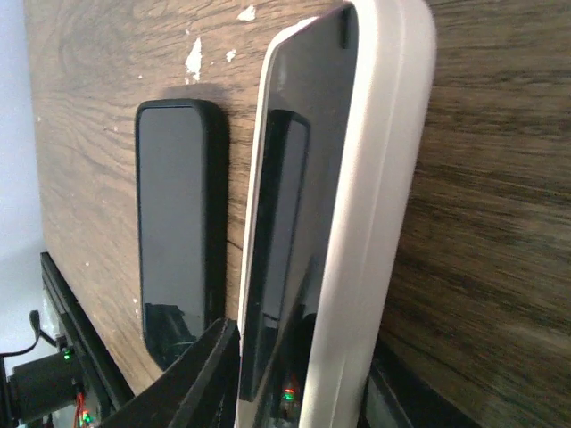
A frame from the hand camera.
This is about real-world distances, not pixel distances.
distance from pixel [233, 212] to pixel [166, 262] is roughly 5.5 cm
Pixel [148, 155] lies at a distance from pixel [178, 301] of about 7.8 cm.
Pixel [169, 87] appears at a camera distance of 18.3 cm.
